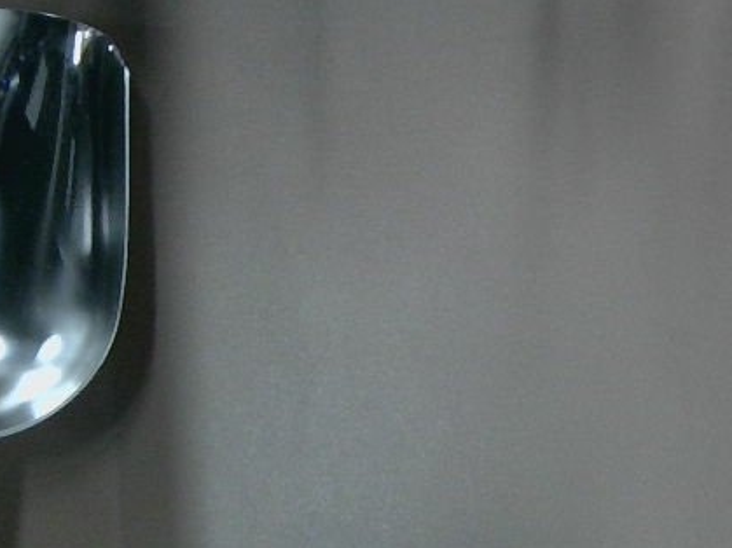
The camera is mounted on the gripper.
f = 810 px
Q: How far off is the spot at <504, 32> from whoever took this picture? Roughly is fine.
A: around 12 in
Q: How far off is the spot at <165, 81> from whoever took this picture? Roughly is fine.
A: around 12 in
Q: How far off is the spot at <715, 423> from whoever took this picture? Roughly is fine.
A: around 13 in
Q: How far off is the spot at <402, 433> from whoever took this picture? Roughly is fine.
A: around 13 in
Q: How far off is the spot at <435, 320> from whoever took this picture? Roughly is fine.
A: around 13 in
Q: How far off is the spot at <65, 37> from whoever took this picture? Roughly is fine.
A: around 11 in
